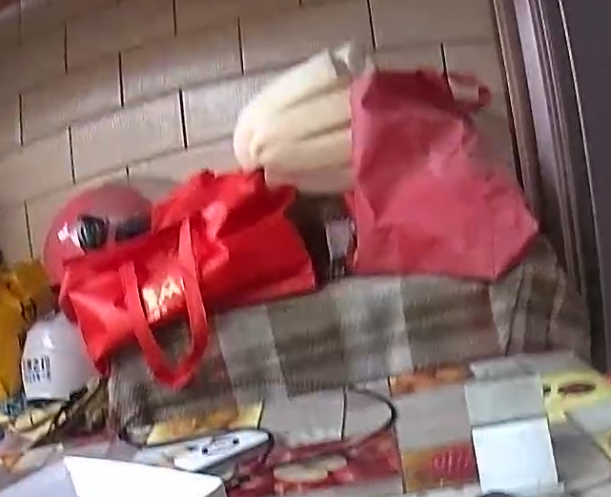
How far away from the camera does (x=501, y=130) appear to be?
1.07 metres

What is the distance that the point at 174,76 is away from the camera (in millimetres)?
1225

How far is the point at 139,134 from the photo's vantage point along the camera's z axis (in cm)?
123.2

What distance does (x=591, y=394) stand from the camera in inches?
19.85

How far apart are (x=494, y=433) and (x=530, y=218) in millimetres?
434

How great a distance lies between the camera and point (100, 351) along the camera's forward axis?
87.1cm

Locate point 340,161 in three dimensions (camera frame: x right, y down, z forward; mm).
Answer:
(52, -140, 940)

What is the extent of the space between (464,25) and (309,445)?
0.95 meters

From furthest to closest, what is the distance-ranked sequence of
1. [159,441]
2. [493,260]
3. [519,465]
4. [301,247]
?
[301,247]
[493,260]
[159,441]
[519,465]

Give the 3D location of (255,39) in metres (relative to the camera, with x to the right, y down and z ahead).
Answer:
(-0.122, -0.450, 1.206)

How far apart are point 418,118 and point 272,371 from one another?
16.61 inches

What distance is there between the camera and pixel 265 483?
0.48 metres

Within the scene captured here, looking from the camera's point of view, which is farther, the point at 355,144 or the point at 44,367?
the point at 44,367

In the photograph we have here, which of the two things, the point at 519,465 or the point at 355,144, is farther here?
the point at 355,144

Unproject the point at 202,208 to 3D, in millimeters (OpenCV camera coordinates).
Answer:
(-157, -66, 891)

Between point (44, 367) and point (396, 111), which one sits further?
point (44, 367)

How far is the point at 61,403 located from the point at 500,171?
2.662 feet

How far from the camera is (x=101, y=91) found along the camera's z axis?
1.25 m

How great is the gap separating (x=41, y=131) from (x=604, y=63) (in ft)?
3.74

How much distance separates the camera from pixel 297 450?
54.8cm

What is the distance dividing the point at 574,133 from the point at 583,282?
235 mm

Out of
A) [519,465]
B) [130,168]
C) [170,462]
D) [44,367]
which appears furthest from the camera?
[130,168]

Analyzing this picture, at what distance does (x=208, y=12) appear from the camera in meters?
1.22
